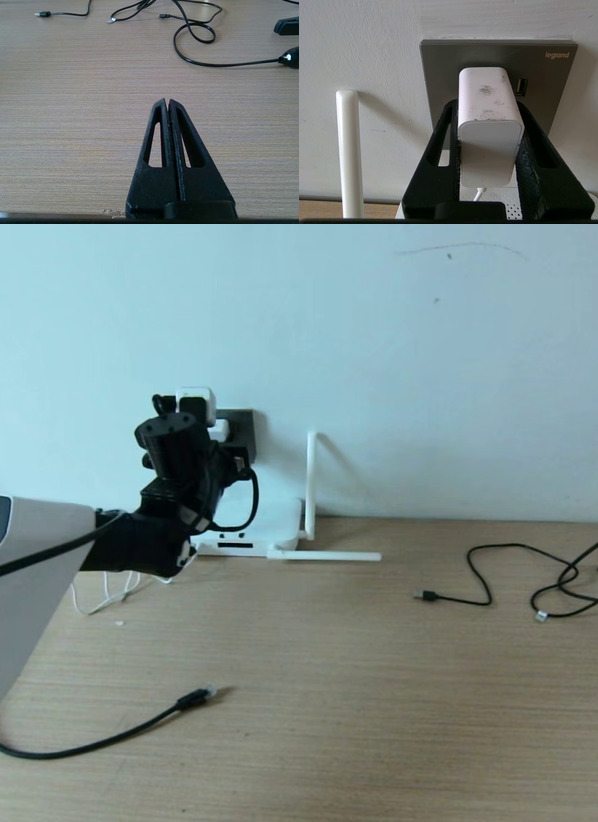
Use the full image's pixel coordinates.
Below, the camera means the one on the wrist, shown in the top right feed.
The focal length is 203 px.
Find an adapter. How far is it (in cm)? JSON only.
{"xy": [488, 124], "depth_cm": 8.9}
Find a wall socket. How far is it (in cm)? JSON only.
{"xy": [542, 80], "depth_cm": 12.4}
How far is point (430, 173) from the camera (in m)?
0.077
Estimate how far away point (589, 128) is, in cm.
15.5
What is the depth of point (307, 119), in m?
0.174
